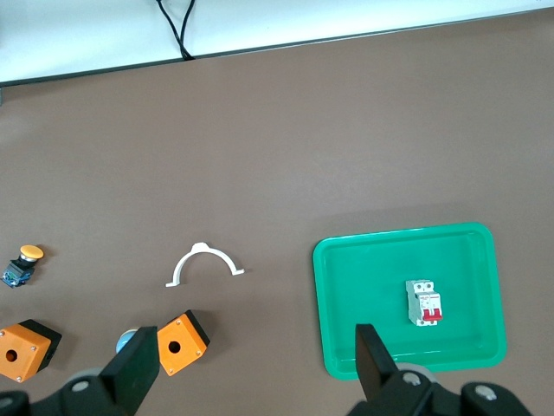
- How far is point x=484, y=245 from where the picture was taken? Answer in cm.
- about 61 centimetres
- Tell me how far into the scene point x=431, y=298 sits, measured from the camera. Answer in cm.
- about 57 centimetres
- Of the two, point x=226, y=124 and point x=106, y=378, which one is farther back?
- point x=226, y=124
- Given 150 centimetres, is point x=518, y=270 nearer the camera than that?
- yes
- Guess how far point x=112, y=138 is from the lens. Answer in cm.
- about 67 centimetres
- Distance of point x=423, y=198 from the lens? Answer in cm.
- about 64 centimetres
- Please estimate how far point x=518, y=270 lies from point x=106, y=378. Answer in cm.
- about 73 centimetres
